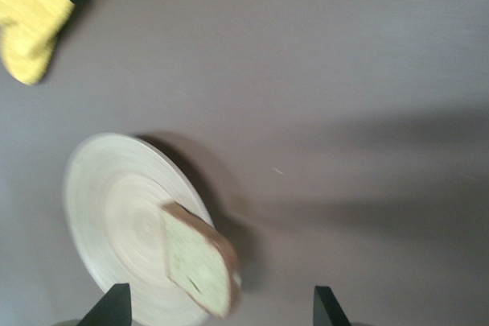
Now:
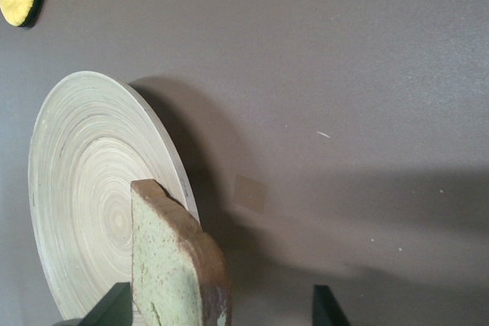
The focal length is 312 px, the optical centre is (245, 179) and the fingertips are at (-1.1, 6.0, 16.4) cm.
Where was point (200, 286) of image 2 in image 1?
[225, 265]
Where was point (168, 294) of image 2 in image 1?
[203, 271]
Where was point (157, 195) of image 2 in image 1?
[183, 214]
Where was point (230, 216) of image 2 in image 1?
[228, 218]
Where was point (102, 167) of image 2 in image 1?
[129, 193]
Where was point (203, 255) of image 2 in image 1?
[224, 248]
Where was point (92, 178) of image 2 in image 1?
[121, 201]
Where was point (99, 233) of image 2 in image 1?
[130, 238]
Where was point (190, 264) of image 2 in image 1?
[217, 254]
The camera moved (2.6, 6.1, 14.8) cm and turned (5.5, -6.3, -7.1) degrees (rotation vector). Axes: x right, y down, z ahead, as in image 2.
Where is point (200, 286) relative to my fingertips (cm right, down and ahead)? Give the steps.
Match in image 1: (225, 265)
Lens distortion: small
Without the rotation = (225, 265) rotated by (-5.5, 6.3, 7.1) degrees = (247, 297)
Shift in x = 247 - 200 = 47 px
Pixels from centre = 247 - 245 = 2 px
Depth = (focal length * move right - pixels from centre * move ahead) / shift = (312 * 2.6 - 2 * 14.8) / 47 = (811.2 - 29.6) / 47 = 781.6 / 47 = 16.6 cm
Right of the camera = (x - centre x) * depth / focal length = (200 - 245) * 16.6 / 312 = -2.4 cm
Down from the camera = (y - centre y) * depth / focal length = (286 - 179) * 16.6 / 312 = 5.7 cm
Offset = (right, down, depth) - fingertips = (-2.4, 5.7, 16.6) - (-1.1, 6.0, 16.4) = (-1.3, -0.3, 0.2) cm
Between the fingers? yes
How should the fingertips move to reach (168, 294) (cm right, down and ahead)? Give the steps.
Match in image 1: (203, 271)
Lens distortion: small
Without the rotation = (203, 271) rotated by (-5.5, 6.3, 7.1) degrees = (224, 299)
Shift in x = 224 - 168 = 56 px
Pixels from centre = 224 - 245 = -21 px
Depth = (focal length * move right - pixels from centre * move ahead) / shift = (312 * 2.6 - (-21) * 14.8) / 56 = (811.2 - (-310.8)) / 56 = 1122 / 56 = 20.0 cm
Right of the camera = (x - centre x) * depth / focal length = (168 - 245) * 20.0 / 312 = -4.9 cm
Down from the camera = (y - centre y) * depth / focal length = (294 - 179) * 20.0 / 312 = 7.4 cm
Offset = (right, down, depth) - fingertips = (-4.9, 7.4, 20.0) - (-1.1, 6.0, 16.4) = (-3.8, 1.4, 3.6) cm
Between the fingers? no
